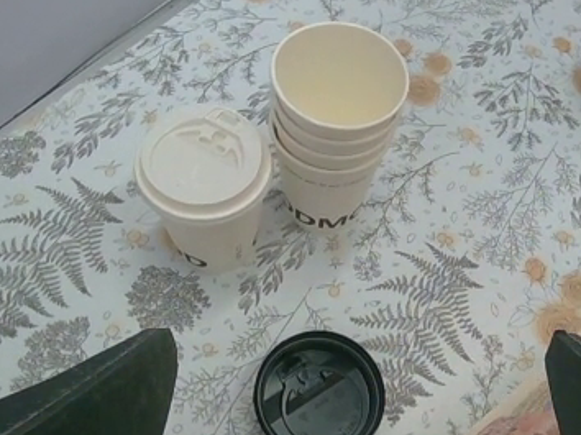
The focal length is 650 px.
Seen from the camera, point (539,368) lies at a depth of 48.2cm.
Of point (125,48) and point (243,307), the one farther from the camera is point (125,48).
In the comparison between point (350,393) and point (120,51), the closer to the camera is point (350,393).
The depth of point (247,214) is 43.0cm.
